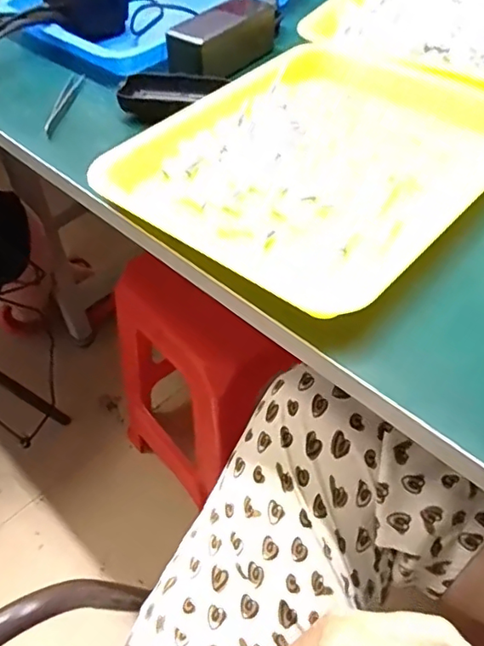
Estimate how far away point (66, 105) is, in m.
0.568
